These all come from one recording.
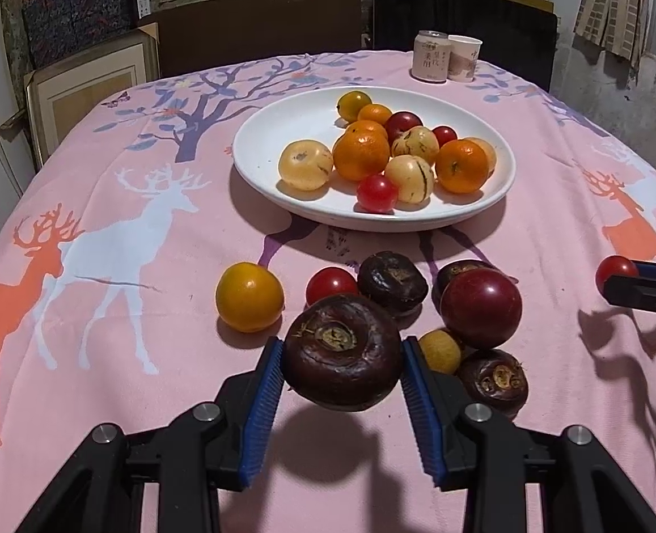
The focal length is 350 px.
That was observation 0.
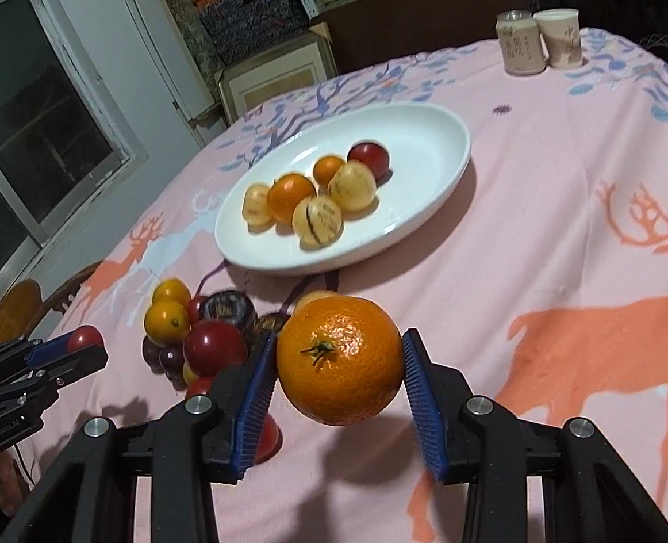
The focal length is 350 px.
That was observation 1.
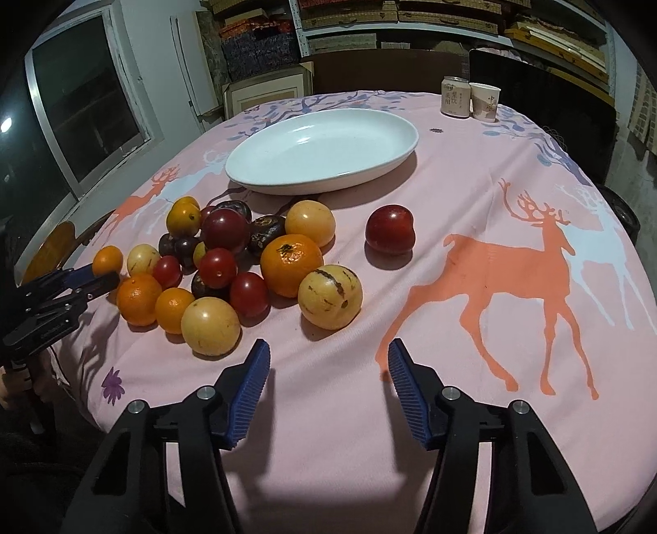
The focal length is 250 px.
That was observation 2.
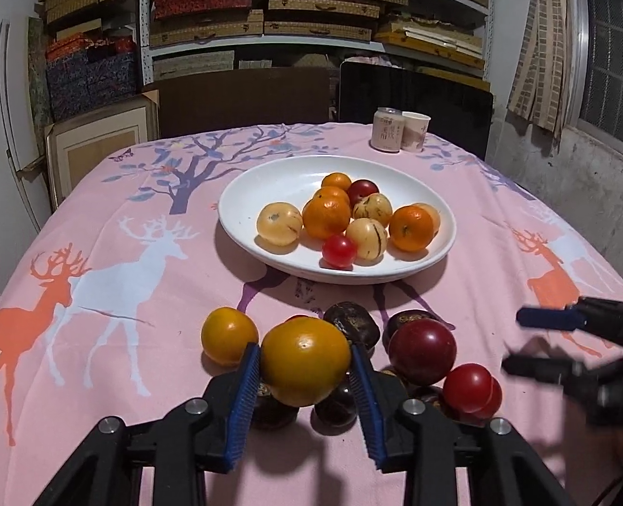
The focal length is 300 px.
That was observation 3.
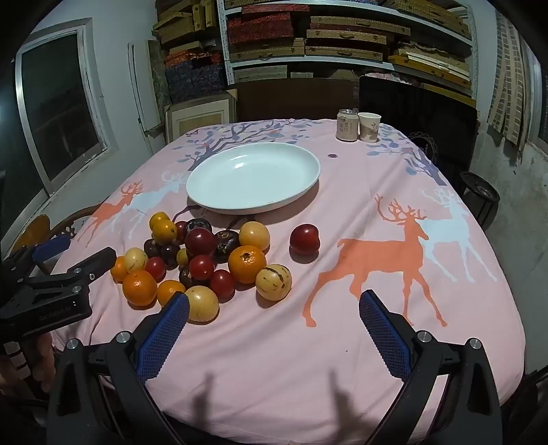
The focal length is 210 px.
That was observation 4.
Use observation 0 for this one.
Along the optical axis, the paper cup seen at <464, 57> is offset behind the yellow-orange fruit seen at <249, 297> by 33.5 centimeters.
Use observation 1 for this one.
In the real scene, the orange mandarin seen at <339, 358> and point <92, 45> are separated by 168.9 centimeters, point to point.
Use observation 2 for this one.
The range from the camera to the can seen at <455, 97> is 37.3 centimeters.
